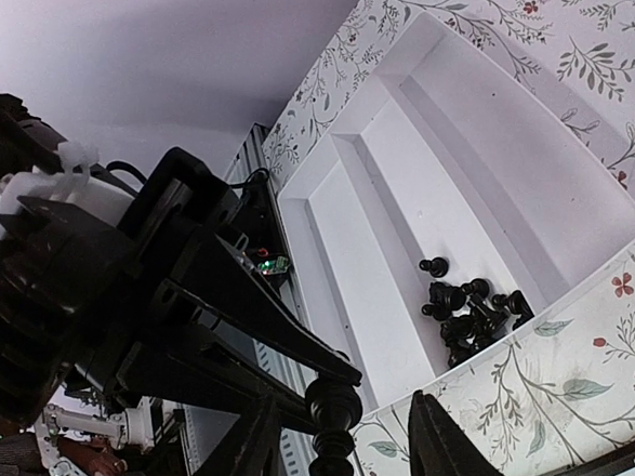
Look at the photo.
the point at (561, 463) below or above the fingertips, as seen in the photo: Below
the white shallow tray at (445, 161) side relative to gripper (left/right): Right
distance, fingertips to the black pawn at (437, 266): 190 mm
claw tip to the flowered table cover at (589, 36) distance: 282 mm
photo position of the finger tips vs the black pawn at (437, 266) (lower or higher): Lower
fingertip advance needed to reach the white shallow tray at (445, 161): 211 mm
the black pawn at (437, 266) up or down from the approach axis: Down
